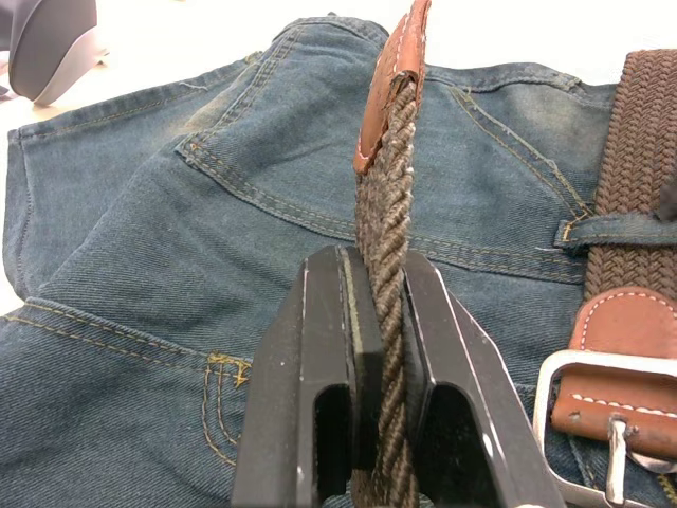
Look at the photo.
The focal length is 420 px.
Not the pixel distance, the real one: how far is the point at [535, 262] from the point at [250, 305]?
4.7 inches
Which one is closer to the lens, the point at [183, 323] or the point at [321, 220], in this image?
the point at [183, 323]
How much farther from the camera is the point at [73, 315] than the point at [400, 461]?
3.5 inches
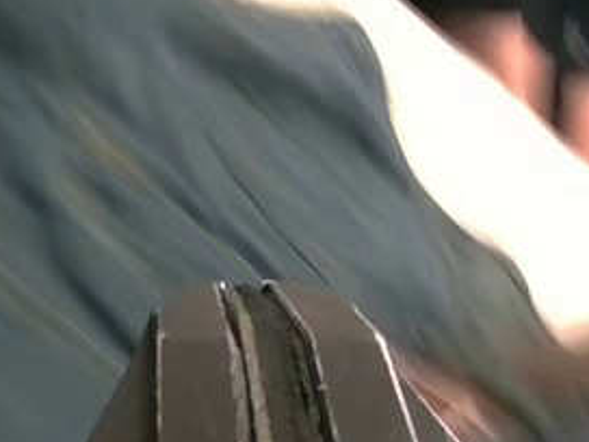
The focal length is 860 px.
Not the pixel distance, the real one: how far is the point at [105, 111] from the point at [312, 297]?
9.9 inches
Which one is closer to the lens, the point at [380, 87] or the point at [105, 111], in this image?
the point at [105, 111]
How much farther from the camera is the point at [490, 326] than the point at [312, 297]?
12.6 inches
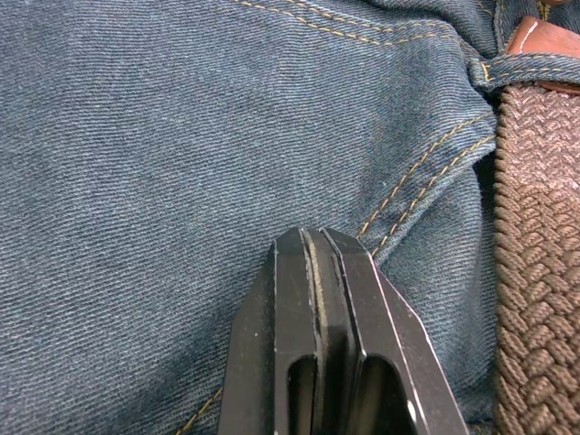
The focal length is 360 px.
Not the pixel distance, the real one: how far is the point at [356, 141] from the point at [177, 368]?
3.1 inches
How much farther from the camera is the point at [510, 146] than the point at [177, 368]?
0.9 inches
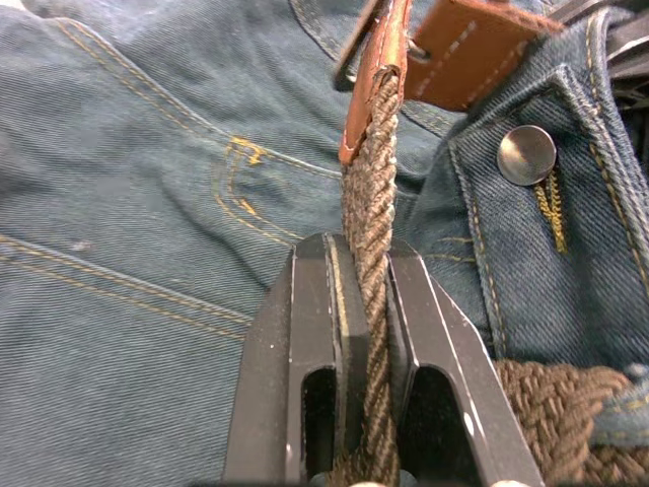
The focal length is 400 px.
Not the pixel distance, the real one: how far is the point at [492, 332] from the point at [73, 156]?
7.3 inches
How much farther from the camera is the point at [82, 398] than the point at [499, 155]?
1.4 inches
